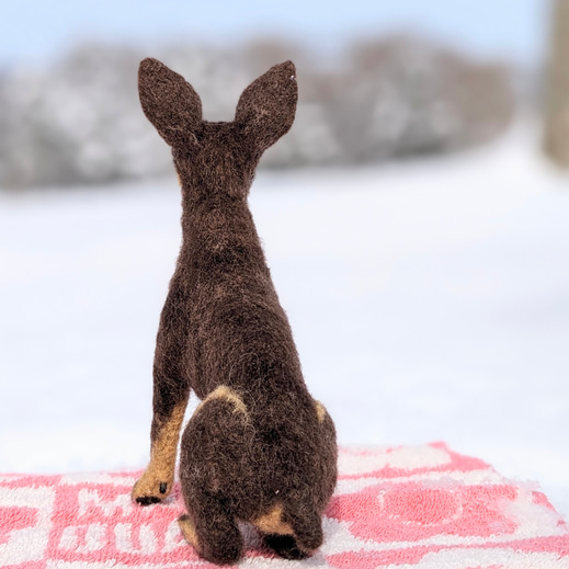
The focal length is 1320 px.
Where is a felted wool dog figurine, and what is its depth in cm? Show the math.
Location: (232, 339)
Endpoints: (180, 76), (241, 554)
Size in the image = √((241 − 180)² + (554 − 76)²) = 482 px
Actual size ≈ 14.0 cm
Depth = focal length × actual size ÷ size in the image = 1320 × 14.0 ÷ 482 = 38.3 cm
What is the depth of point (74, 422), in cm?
55.0
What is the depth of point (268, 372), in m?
0.372
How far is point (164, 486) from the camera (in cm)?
42.1
